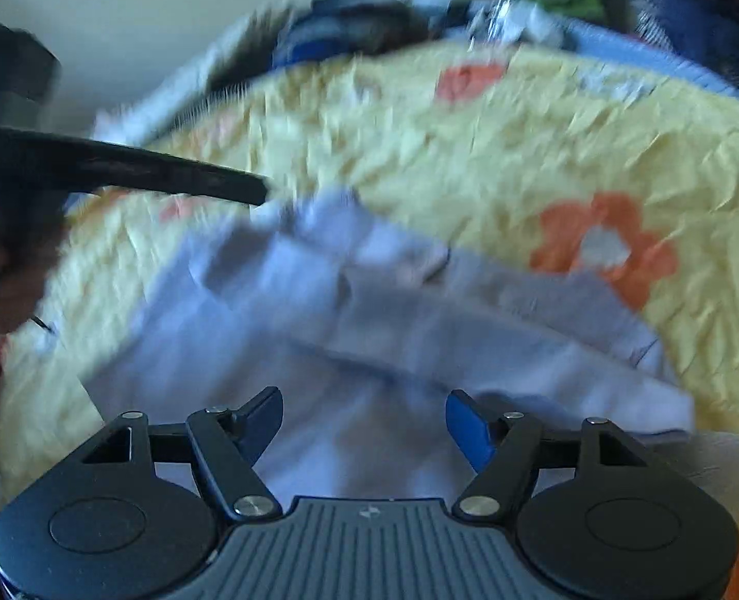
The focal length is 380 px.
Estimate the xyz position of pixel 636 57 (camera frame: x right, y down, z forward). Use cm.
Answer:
(40.3, -36.7, 38.6)

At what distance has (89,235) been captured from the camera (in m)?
0.494

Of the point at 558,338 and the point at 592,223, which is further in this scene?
the point at 592,223

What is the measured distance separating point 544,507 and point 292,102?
0.588m

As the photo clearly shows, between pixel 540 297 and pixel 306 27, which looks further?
pixel 306 27

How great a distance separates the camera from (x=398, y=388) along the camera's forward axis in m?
0.181

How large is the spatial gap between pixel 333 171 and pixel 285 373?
0.218m

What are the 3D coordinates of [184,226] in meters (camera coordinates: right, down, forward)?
(-0.204, -0.082, 0.384)

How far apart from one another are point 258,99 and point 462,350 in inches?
21.40

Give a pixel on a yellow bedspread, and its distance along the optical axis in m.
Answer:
(554, 140), 0.290 m

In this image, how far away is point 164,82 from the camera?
1.598 m

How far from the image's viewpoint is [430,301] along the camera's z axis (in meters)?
0.196

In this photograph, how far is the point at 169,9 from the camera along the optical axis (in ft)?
4.369

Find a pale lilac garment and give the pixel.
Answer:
(353, 330)

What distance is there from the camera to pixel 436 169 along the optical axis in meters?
0.306

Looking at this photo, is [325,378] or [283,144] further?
[283,144]

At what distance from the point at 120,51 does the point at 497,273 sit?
2232mm

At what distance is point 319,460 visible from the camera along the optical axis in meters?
0.168

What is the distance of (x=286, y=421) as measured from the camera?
0.186 metres
